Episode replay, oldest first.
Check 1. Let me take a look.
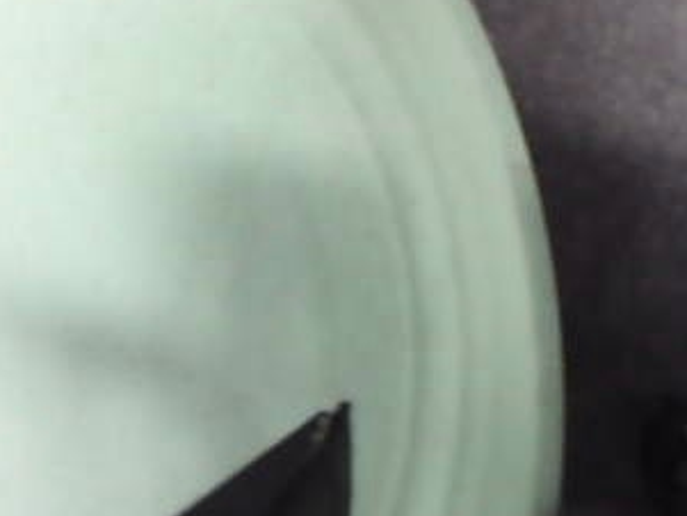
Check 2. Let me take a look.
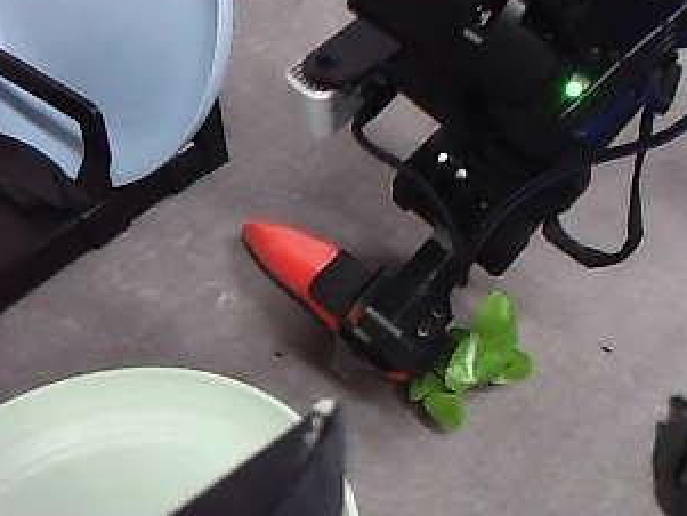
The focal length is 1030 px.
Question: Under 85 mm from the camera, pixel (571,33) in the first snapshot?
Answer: nope

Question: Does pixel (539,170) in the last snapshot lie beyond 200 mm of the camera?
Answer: yep

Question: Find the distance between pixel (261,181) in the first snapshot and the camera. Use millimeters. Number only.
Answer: 144

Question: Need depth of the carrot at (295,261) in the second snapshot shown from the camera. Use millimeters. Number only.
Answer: 530

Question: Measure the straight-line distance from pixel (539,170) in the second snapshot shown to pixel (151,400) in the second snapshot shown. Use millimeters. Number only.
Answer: 209

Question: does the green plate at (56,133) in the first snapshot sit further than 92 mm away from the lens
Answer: yep

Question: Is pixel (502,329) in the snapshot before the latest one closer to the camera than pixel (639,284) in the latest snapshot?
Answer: yep

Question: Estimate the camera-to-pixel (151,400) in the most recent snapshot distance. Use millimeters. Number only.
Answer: 489

